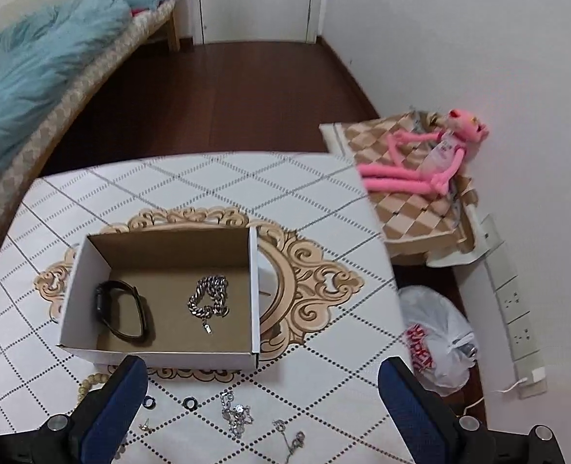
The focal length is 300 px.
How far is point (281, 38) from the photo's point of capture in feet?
6.682

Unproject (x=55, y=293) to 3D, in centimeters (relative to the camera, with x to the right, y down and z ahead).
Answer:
(-28.7, 6.6, 29.1)

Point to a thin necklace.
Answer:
(286, 462)

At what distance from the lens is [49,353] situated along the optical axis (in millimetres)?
246

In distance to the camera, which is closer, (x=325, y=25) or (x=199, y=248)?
(x=199, y=248)

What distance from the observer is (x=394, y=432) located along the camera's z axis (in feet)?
0.781

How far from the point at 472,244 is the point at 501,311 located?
0.612 feet

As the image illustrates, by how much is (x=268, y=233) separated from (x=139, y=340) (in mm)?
194

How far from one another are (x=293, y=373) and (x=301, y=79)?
170.2cm

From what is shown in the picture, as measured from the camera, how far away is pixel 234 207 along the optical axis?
1.270 ft

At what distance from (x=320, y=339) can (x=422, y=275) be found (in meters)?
0.633

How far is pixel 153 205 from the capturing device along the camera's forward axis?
381mm

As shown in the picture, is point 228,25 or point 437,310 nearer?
point 437,310

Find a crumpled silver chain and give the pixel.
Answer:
[236, 413]

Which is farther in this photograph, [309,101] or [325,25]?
[325,25]

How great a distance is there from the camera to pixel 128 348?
26.4 cm

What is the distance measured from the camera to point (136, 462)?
0.196 m

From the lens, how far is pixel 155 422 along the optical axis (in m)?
0.225

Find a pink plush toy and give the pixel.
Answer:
(421, 159)

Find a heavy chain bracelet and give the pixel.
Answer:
(209,298)

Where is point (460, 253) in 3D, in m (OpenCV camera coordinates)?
(0.451, 0.039, 0.682)

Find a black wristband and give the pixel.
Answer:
[120,310]
